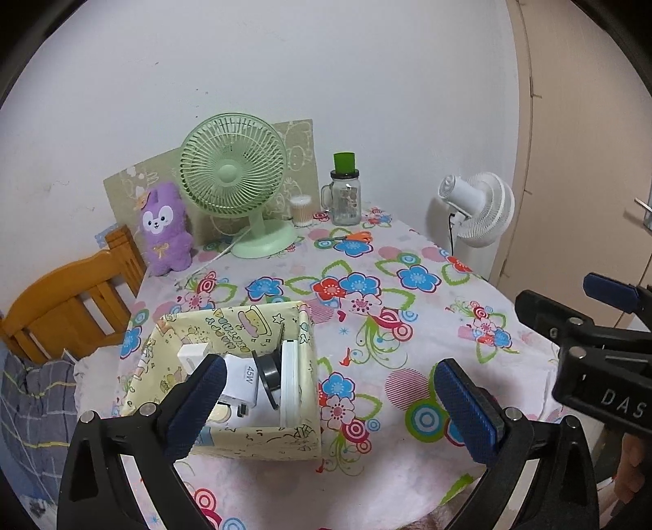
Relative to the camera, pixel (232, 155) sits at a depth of 37.5 centimeters.
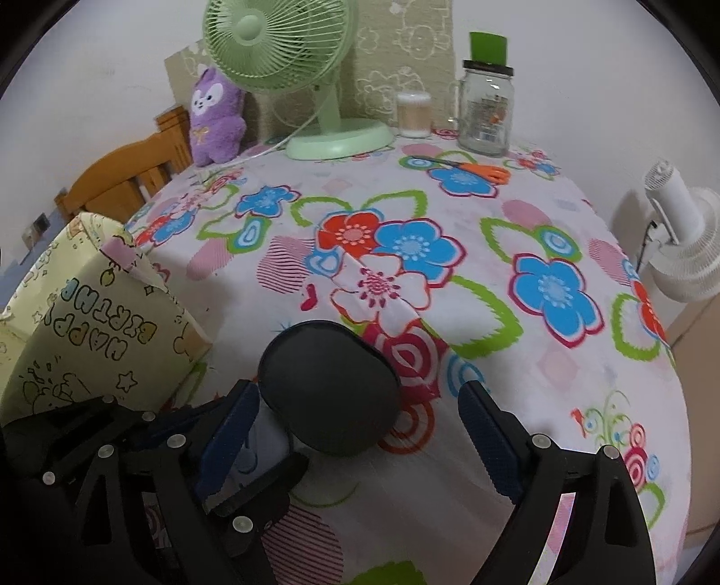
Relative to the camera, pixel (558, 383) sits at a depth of 12.0 centimeters.
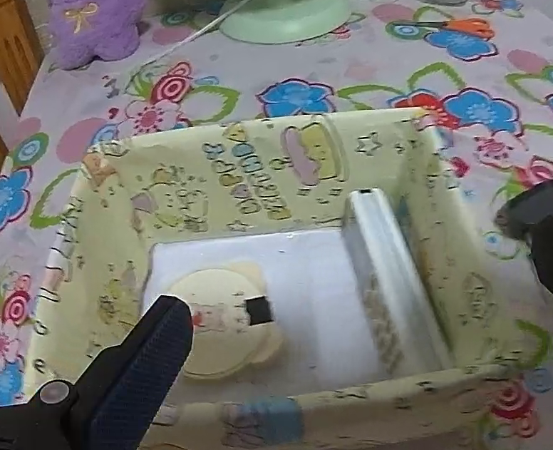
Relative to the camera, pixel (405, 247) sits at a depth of 22.4 centimeters.
